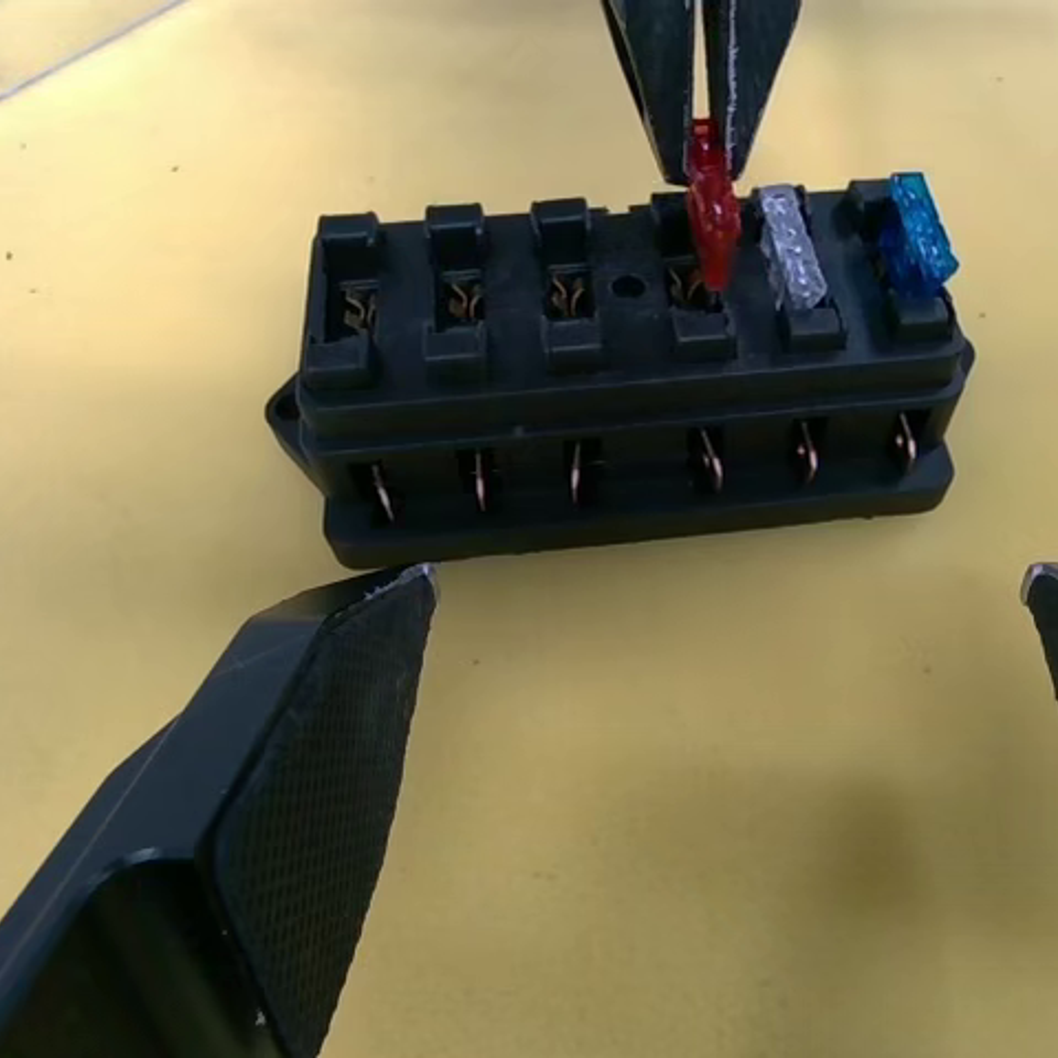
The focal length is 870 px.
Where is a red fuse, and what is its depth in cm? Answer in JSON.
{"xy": [713, 212], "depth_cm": 11.6}
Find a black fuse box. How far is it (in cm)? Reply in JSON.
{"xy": [618, 386], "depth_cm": 11.6}
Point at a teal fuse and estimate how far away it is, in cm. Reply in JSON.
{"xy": [913, 234], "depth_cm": 11.9}
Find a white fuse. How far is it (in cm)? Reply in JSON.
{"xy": [783, 247], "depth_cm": 12.3}
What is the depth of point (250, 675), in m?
0.067
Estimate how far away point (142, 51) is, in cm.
20.1
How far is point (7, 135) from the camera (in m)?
0.184
